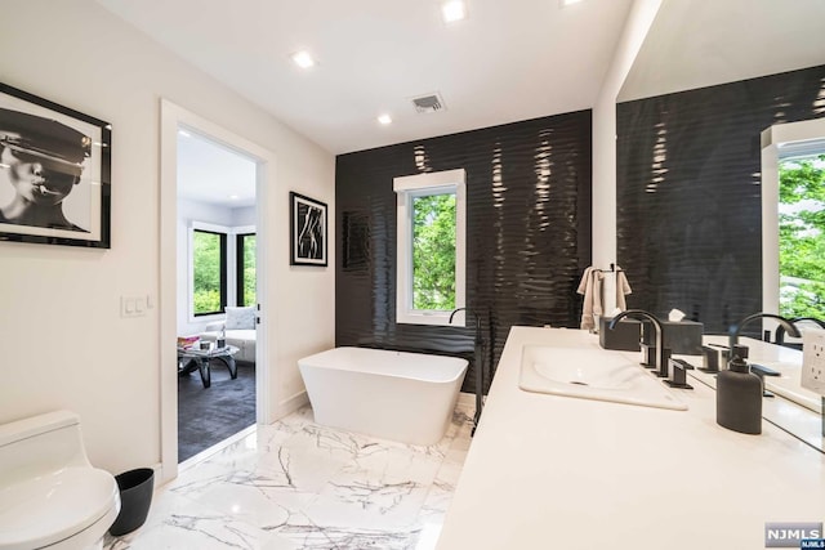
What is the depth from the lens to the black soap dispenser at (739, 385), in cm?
70.9
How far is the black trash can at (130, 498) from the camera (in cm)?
152.1
